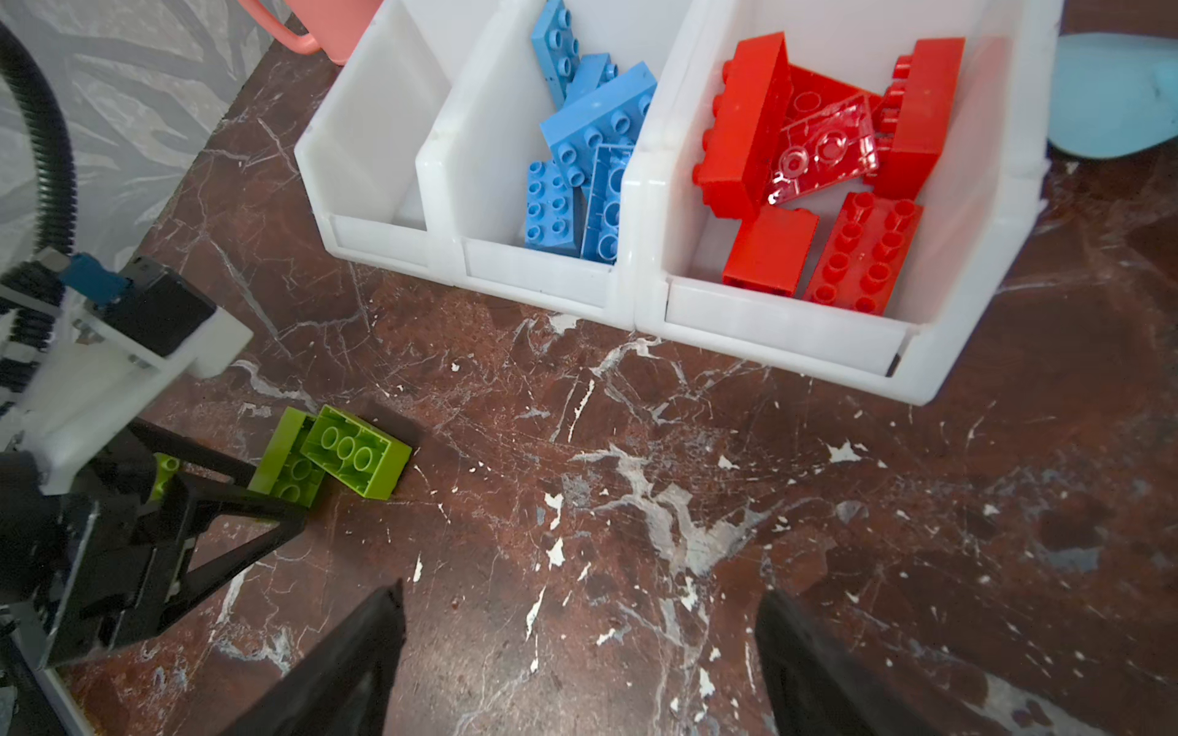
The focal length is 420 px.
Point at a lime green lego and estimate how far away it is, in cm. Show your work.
Pixel: (350, 448)
Edges: (311, 429), (398, 478)
Span in pixels = √((398 − 311)² + (478 − 429)²) = 100 px
Physical span ≈ 6.3 cm
Depth = focal length × physical span ÷ span in pixels = 420 × 6.3 ÷ 100 = 26.5 cm
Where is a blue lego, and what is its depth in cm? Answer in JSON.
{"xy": [558, 49], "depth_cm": 25.3}
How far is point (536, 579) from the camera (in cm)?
21.1
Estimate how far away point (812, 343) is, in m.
0.168
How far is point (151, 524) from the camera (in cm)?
18.2
